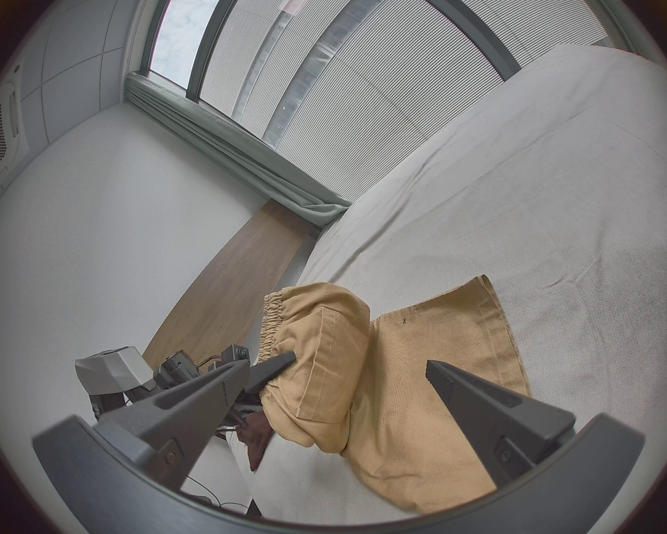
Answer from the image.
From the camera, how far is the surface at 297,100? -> 92.5 cm.
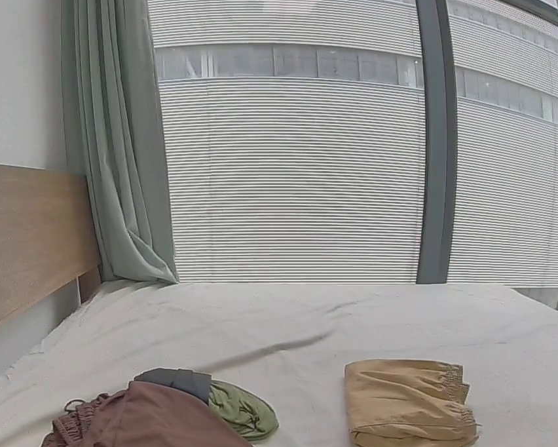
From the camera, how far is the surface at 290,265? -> 158.3 cm.
